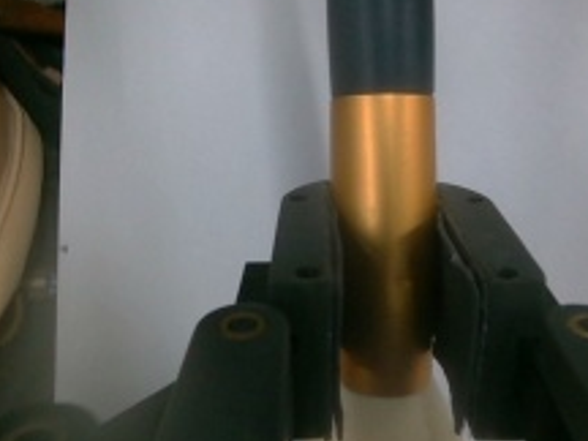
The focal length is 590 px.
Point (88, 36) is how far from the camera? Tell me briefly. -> That's 215mm.
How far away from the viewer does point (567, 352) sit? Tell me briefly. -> About 61mm.
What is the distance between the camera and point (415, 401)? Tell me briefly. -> It's about 86mm away.
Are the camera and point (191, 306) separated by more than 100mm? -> yes
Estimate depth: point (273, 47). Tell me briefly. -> Estimated at 202mm.
